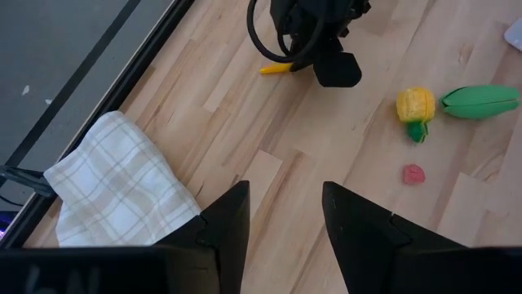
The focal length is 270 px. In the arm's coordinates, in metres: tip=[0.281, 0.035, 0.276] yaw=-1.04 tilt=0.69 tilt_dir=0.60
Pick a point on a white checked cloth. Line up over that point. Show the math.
White checked cloth: pixel (129, 203)
Where the gripper would land: (282, 230)
Offset right in the image ≈ -0.213 m
Offset up in the image ≈ 0.034 m
Image right, in the arm's axes = (cos(yaw), sin(yaw)) = (cos(-1.04), sin(-1.04)) = (0.506, -0.862)
Image up, in the arm's axes = (-sin(yaw), cos(yaw)) = (0.862, 0.506)
Move = offset right × image right + offset up × image up = -0.213 × (0.506, -0.862) + 0.034 × (0.862, 0.506) = (-0.078, 0.201) m
New position = tip + move = (0.281, 0.035) + (-0.078, 0.201) = (0.203, 0.236) m
Distance to move = √((-0.078)² + 0.201²) = 0.216 m
Lined up before the move (within 0.02 m)? 0.216 ≥ 0.02, so no
